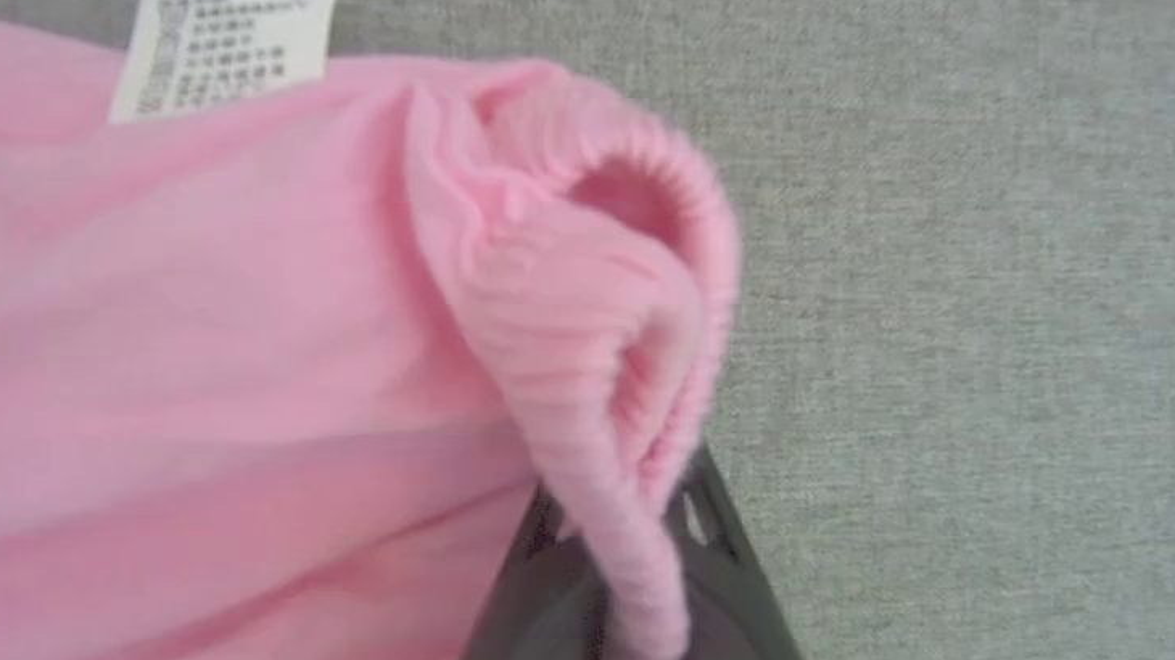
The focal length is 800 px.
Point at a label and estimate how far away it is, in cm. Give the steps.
Location: (222, 47)
Endpoints: (126, 57), (329, 44)
Span in the image = √((329 − 126)² + (57 − 44)²) = 203 px
Actual span ≈ 2.8 cm
Distance from the camera = focal length × actual span / span in the image = 800 × 2.8 / 203 = 11.0 cm
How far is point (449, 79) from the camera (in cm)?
10.9
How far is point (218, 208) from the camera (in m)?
0.104
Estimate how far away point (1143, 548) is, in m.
0.145
